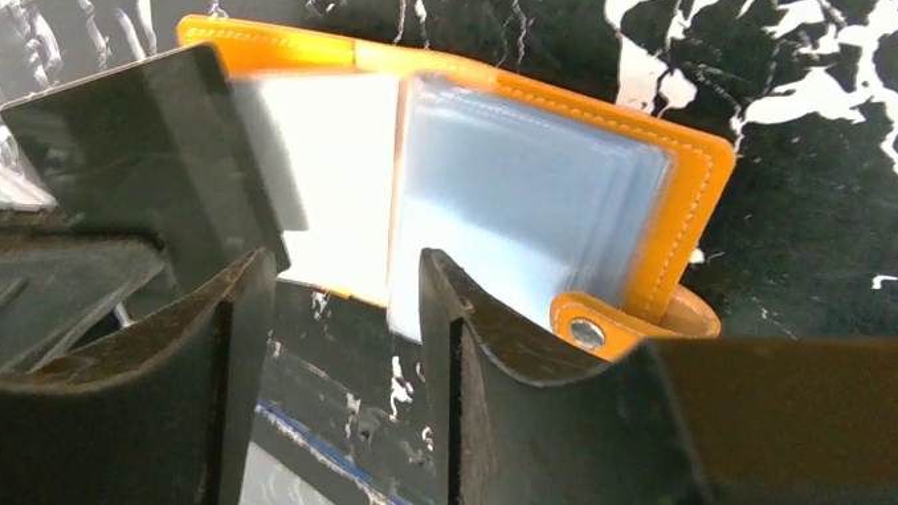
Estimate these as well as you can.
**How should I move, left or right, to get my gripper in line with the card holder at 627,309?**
Right.

